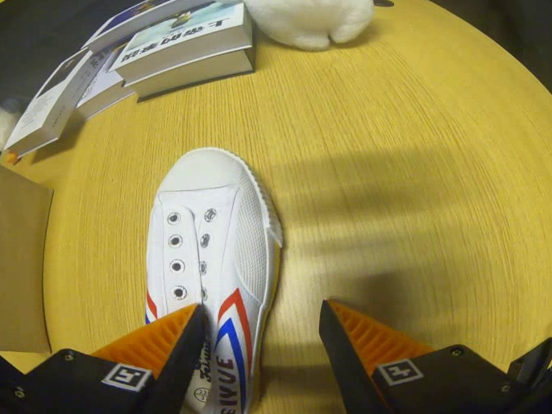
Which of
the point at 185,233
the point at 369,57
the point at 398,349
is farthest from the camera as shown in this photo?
the point at 369,57

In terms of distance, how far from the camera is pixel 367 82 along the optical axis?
0.219 metres

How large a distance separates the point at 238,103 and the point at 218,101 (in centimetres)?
2.5

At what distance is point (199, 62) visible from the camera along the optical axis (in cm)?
24.0

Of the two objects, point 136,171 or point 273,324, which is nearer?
point 273,324

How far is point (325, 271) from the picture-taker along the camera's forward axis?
174 mm

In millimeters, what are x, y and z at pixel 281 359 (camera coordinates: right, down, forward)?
(6, 123, 158)

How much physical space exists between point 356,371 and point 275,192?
0.152 meters

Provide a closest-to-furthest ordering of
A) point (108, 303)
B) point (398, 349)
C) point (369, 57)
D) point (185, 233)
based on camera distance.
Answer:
point (398, 349)
point (185, 233)
point (108, 303)
point (369, 57)

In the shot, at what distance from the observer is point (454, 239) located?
15.9 cm

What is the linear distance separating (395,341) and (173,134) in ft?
0.892

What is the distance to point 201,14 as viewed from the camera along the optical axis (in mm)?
233

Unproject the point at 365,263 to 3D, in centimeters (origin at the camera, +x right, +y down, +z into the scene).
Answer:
(6.1, 4.4, 16.9)

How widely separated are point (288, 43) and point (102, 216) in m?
0.306

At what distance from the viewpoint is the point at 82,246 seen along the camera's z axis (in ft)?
0.760

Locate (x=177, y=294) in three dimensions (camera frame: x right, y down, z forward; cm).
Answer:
(-5.9, 6.2, 14.5)

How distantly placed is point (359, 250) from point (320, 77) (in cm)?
19.3

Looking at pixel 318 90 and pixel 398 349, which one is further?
pixel 318 90

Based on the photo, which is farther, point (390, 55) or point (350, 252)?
point (390, 55)

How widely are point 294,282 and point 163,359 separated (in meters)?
0.109

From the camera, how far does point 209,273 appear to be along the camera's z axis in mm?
147

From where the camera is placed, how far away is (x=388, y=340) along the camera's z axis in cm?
9.8

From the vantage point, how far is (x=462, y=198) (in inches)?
6.53
